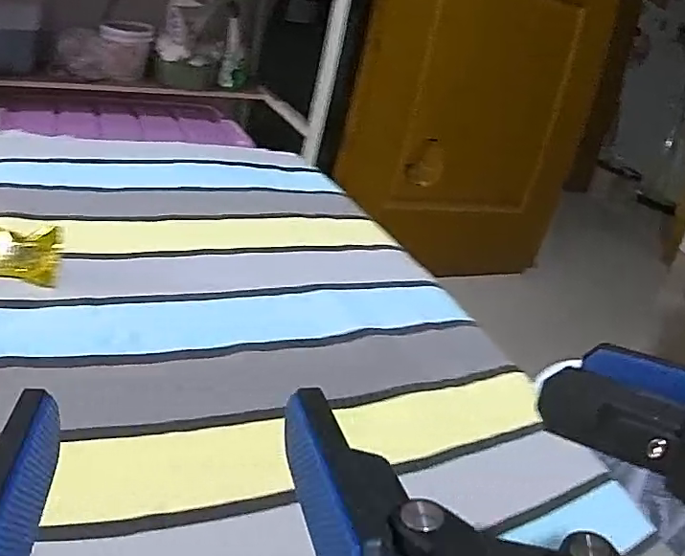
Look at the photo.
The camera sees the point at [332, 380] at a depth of 1 ft.
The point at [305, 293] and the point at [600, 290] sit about 6 ft from each other.
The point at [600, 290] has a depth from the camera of 7 ft.
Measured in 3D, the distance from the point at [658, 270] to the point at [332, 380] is 8 ft.
